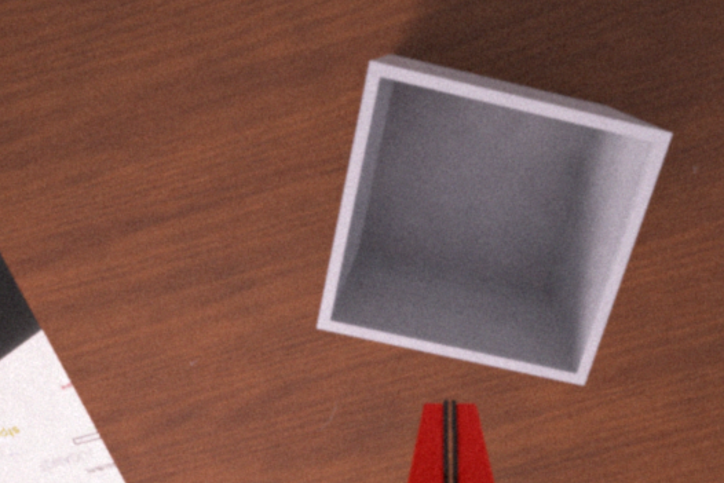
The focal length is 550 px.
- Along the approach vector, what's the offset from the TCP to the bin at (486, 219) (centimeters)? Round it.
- About 14 cm, forward only.
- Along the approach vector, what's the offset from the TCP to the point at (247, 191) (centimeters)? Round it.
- About 14 cm, forward only.
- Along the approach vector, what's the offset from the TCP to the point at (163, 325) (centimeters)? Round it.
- About 14 cm, forward only.
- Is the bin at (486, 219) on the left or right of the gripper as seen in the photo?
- For the bin at (486, 219), it's right.
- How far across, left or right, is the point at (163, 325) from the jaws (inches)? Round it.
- My estimate is 6 in to the left.
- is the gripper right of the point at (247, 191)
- yes
